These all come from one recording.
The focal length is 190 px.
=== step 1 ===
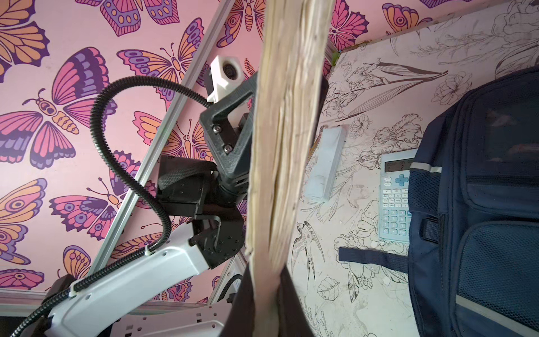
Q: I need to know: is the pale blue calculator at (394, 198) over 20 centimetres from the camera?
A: yes
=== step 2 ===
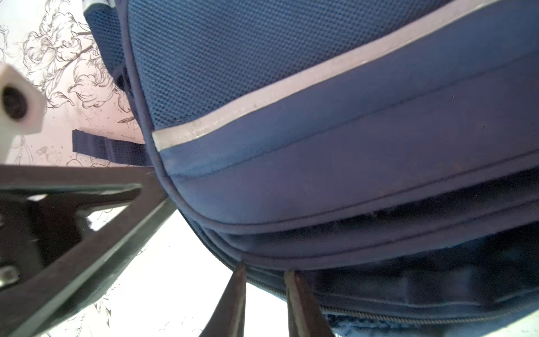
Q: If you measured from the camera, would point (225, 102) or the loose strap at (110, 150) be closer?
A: point (225, 102)
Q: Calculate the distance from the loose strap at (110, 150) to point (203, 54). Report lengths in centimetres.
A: 20.0
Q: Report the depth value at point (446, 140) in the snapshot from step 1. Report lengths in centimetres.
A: 30.4
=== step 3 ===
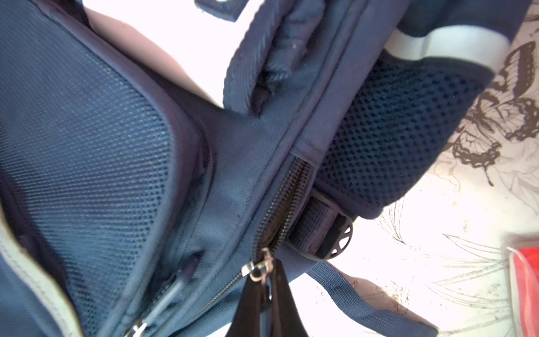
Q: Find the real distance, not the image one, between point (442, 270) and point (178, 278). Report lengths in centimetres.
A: 20.8
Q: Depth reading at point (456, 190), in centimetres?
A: 14.8
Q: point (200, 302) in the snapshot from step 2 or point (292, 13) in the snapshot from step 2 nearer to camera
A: point (292, 13) in the snapshot from step 2
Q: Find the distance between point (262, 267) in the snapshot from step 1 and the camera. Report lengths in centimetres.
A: 7.3
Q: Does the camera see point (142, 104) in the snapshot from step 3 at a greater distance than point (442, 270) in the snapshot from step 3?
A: no
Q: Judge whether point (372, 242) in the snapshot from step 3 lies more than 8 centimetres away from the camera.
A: yes
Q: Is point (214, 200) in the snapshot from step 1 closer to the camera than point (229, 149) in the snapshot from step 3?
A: no
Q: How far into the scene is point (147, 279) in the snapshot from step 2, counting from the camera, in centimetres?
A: 21.0
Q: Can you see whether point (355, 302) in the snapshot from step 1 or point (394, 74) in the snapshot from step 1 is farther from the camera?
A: point (394, 74) in the snapshot from step 1
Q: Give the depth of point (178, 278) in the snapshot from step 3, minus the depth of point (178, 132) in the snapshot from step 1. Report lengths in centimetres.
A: -46.9
